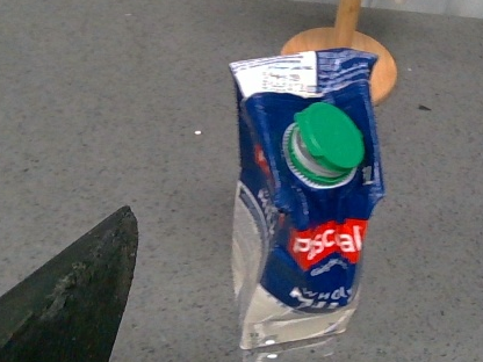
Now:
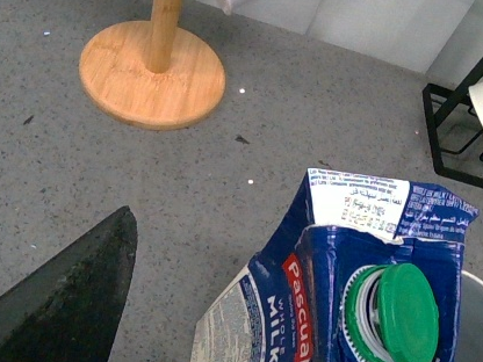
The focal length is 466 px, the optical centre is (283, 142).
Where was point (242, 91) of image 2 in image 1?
[409, 69]
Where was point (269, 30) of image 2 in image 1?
[413, 17]
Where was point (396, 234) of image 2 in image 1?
moved
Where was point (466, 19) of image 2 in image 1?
out of view
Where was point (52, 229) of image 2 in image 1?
hidden
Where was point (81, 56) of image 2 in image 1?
hidden
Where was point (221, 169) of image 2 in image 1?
[415, 133]
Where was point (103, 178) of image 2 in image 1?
hidden
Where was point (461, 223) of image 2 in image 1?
moved
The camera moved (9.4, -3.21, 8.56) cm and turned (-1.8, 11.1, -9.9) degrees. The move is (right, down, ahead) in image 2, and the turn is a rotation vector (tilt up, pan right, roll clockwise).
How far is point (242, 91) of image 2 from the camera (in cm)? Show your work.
Same point in image 1: (409, 69)
Lens distortion: small
Without the rotation = (409, 69) rotated by (1.8, -11.1, 9.9) degrees = (328, 71)
Shift in x = 328 - 242 = 86 px
Pixels from centre = 328 - 283 = 45 px
Depth = (focal length · move right - pixels from centre · move ahead) / shift = (466 · 9.4 - 45 · 8.56) / 86 = (4380.4 - 385.2) / 86 = 3995.2 / 86 = 46.5 cm
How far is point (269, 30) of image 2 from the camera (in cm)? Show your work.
Same point in image 1: (413, 17)
Lens distortion: small
Without the rotation = (413, 17) rotated by (1.8, -11.1, 9.9) degrees = (341, 22)
Shift in x = 341 - 269 = 72 px
Pixels from centre = 341 - 283 = 58 px
Depth = (focal length · move right - pixels from centre · move ahead) / shift = (466 · 9.4 - 58 · 8.56) / 72 = (4380.4 - 496.48) / 72 = 3883.92 / 72 = 53.9 cm
